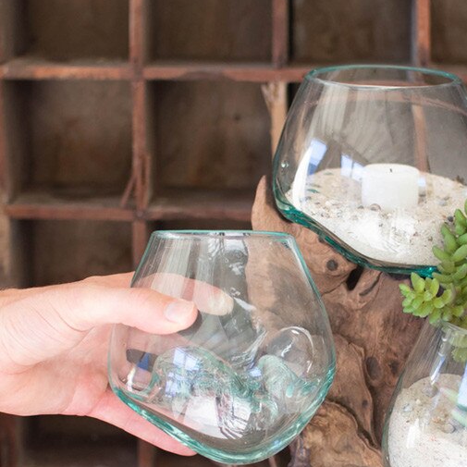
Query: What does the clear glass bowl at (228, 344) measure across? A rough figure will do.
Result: about 115 mm
